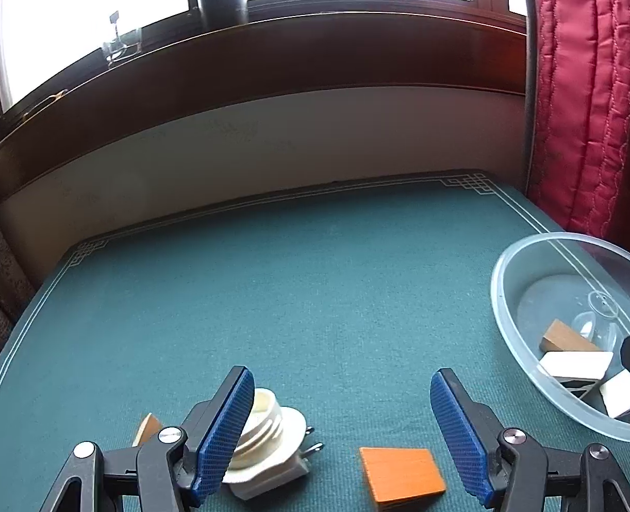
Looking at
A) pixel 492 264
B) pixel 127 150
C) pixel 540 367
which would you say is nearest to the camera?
pixel 540 367

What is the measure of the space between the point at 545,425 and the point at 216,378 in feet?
0.786

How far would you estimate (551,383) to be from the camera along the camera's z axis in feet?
0.443

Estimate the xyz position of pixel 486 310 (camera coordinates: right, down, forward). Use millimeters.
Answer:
(144, 44, 236)

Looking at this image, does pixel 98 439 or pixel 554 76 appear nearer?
pixel 98 439

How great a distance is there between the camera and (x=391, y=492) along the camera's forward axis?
0.363ft

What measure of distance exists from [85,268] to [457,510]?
538 millimetres

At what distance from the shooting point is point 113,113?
379mm

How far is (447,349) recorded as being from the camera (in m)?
0.212

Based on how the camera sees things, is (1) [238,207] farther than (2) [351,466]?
Yes

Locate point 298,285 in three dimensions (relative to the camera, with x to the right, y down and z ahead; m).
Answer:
(-0.015, 0.028, 0.298)

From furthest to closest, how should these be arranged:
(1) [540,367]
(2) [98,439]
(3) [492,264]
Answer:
1. (3) [492,264]
2. (2) [98,439]
3. (1) [540,367]

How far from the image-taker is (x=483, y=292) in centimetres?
25.5

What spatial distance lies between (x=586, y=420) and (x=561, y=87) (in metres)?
0.371

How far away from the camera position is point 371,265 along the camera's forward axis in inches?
12.12

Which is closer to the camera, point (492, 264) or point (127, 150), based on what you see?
point (492, 264)

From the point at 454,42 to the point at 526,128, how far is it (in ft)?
0.535

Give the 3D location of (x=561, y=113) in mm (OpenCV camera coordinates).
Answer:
(298, -190, 277)

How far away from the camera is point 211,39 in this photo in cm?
34.1

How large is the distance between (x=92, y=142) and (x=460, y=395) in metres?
0.566

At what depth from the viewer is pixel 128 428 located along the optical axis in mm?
186

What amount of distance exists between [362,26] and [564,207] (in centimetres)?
36.0

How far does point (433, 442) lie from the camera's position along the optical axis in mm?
157
